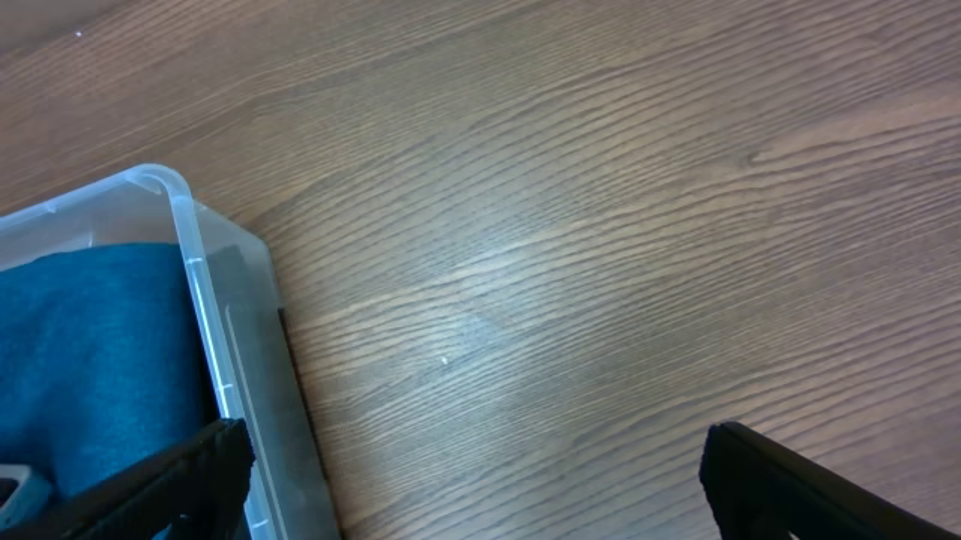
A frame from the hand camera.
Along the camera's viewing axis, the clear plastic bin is 13.4 in out.
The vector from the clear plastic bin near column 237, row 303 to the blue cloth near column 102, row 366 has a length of 3.7 in.
